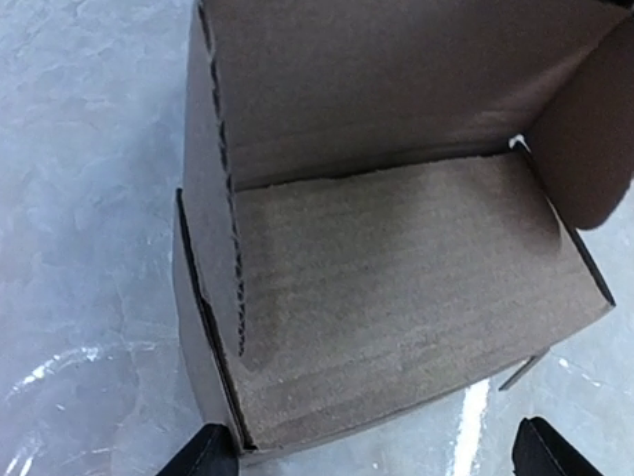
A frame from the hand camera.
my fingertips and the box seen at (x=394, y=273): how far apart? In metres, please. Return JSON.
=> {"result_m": 0.040}
